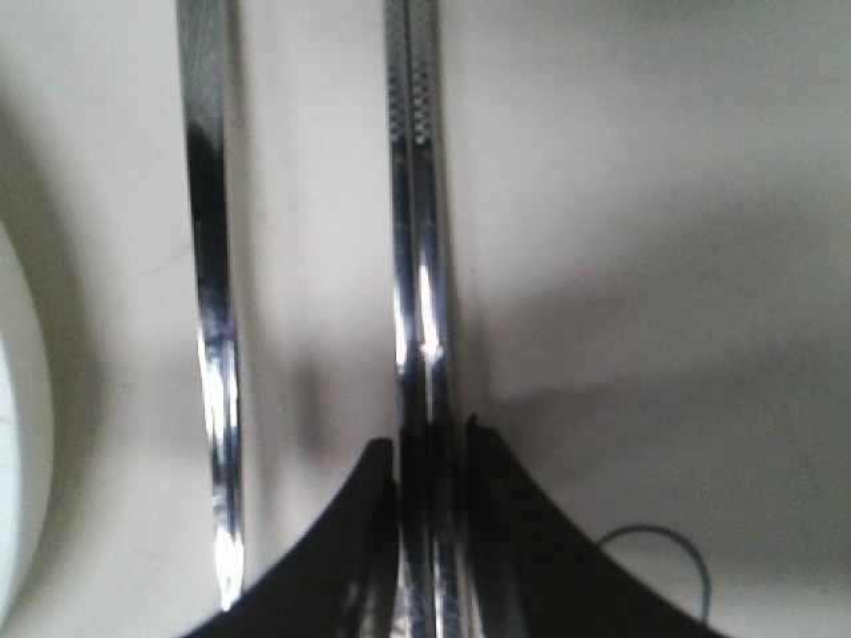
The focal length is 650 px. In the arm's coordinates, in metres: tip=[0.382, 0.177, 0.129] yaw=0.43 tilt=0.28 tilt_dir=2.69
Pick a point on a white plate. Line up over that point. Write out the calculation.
White plate: pixel (24, 386)
Going straight down, the gripper lands at: (440, 477)
Offset right in the image ≈ -0.076 m
Offset up in the image ≈ 0.018 m
Image right, in the arm's axes = (cos(yaw), sin(yaw)) = (cos(0.43), sin(0.43)) = (0.909, 0.417)
Image up, in the arm's axes = (-sin(yaw), cos(yaw)) = (-0.417, 0.909)
Move = offset right * image right + offset up * image up = -0.076 * (0.909, 0.417) + 0.018 * (-0.417, 0.909) = (-0.077, -0.015) m
New position = tip + move = (0.382, 0.177) + (-0.077, -0.015) = (0.305, 0.162) m
Distance to move = sqrt((-0.077)^2 + (-0.015)^2) = 0.078 m
Lined up before the move (within 0.02 m)? 0.078 >= 0.02, so no
